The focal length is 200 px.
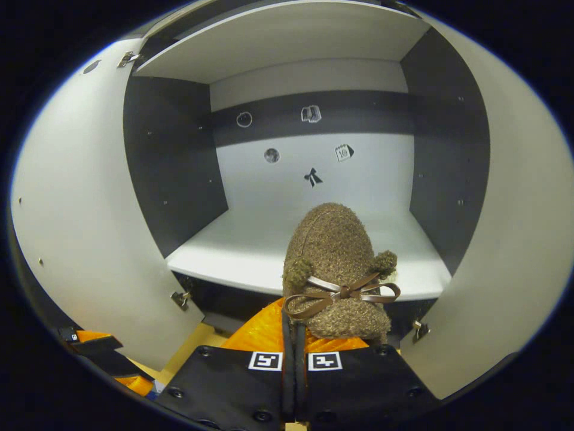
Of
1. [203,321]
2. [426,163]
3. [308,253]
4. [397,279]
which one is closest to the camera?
[308,253]

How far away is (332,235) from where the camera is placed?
14.3 cm

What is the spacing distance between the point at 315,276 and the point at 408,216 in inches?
14.38

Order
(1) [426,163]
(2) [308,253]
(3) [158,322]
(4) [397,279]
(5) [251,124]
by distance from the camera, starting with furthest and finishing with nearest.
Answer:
(5) [251,124] → (1) [426,163] → (3) [158,322] → (4) [397,279] → (2) [308,253]

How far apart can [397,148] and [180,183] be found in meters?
0.479

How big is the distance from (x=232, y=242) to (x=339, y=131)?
1.133ft

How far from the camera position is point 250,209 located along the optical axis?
50.9 centimetres

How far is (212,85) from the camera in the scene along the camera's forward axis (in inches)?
14.69

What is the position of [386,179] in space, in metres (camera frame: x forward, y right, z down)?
(0.393, 0.230, -0.095)

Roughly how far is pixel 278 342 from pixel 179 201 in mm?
362

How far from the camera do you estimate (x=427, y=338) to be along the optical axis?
0.161 metres

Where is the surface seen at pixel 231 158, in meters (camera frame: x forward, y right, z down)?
(0.470, -0.148, -0.171)

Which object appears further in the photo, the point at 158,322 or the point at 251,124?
the point at 251,124

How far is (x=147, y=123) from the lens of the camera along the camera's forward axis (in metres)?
0.239

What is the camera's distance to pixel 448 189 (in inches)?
8.12

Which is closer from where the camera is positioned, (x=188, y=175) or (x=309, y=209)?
(x=188, y=175)

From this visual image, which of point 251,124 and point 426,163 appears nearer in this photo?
point 426,163

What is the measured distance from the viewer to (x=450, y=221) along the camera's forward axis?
199 millimetres

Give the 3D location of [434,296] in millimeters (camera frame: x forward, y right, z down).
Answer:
(165, 185, 114)

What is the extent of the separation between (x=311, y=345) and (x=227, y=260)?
24.1cm

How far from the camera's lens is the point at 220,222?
45.1 centimetres

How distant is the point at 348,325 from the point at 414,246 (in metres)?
0.254

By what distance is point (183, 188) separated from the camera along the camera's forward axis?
36.3cm
